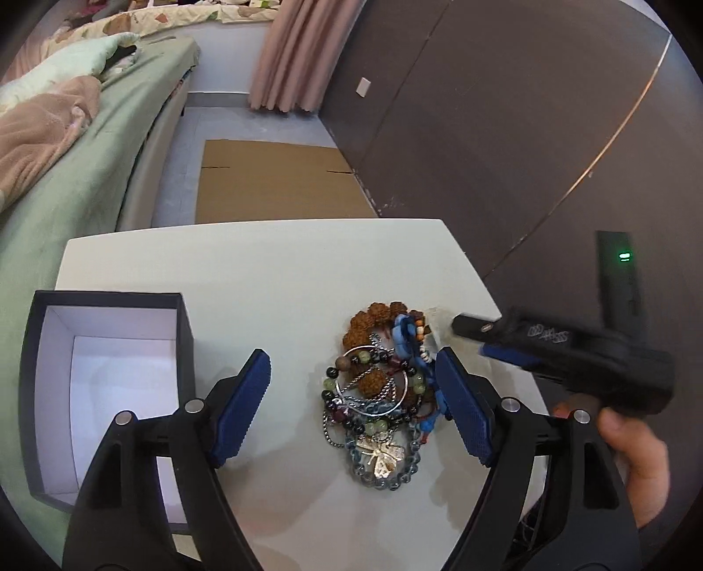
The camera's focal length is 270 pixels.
I need to know: is the surface at (179,163) over 2000 millimeters from the camera? True or false?
Answer:
False
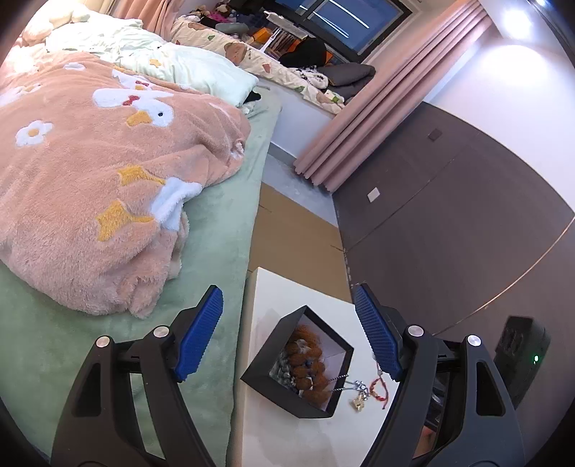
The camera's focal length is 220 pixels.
I need to know: is the surface at (307,127) over 1000 millimeters from the camera? True or false?
Answer:
True
